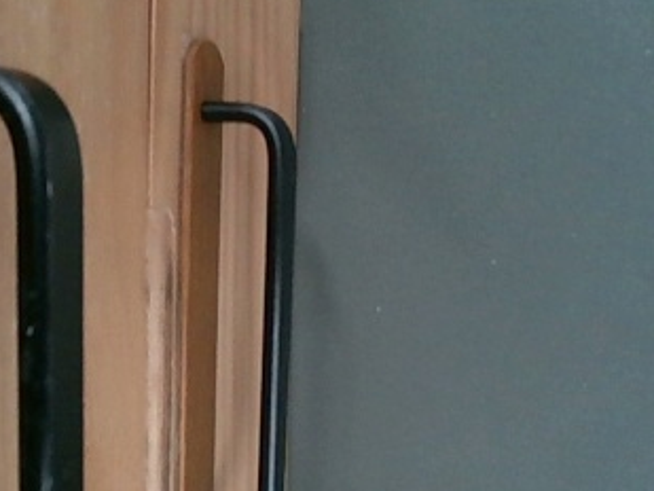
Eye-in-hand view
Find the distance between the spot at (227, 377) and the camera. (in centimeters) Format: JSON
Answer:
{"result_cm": 32.5}
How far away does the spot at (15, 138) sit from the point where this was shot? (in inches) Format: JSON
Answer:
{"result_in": 5.4}
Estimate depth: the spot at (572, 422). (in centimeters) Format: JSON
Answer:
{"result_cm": 39.7}
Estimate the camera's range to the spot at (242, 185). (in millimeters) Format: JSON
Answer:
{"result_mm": 331}
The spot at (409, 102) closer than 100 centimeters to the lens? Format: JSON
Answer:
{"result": true}
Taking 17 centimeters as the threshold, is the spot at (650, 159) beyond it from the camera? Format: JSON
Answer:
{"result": true}
